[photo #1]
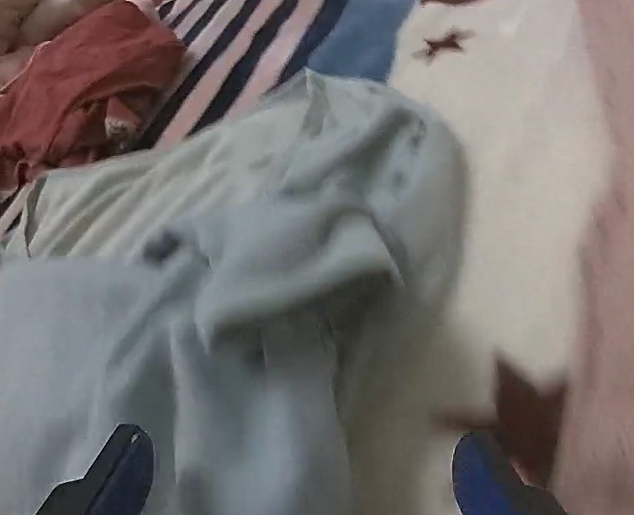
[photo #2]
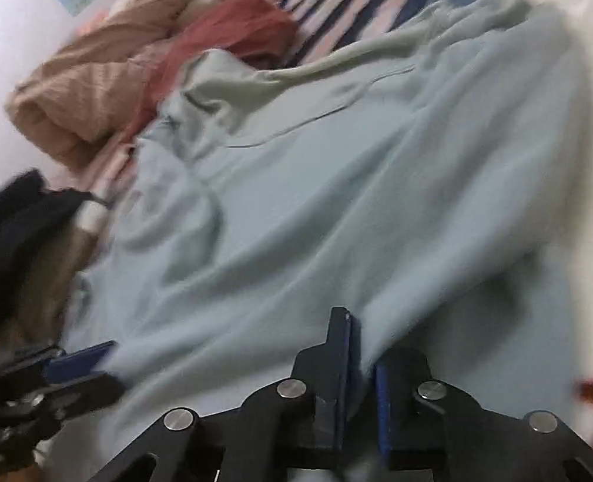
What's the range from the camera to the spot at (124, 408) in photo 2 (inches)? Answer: Estimated at 6.2 inches.
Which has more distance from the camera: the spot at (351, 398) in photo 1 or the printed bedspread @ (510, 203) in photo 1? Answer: The printed bedspread @ (510, 203) in photo 1 is the more distant one.
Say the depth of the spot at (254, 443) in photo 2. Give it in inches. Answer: The camera is 2.5 inches from the spot at (254, 443) in photo 2.
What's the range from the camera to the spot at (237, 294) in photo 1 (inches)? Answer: I'd estimate 6.1 inches.
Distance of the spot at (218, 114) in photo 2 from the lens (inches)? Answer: Close to 12.5 inches.
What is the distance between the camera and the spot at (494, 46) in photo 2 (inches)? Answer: Close to 5.1 inches.
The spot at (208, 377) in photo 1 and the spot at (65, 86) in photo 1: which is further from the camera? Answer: The spot at (65, 86) in photo 1 is the farther one.
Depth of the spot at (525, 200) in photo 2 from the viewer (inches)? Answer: Roughly 3.8 inches from the viewpoint.
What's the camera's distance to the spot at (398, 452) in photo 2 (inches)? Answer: Depth: 2.5 inches.
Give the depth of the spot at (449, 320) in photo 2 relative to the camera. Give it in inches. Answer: Around 4.3 inches.
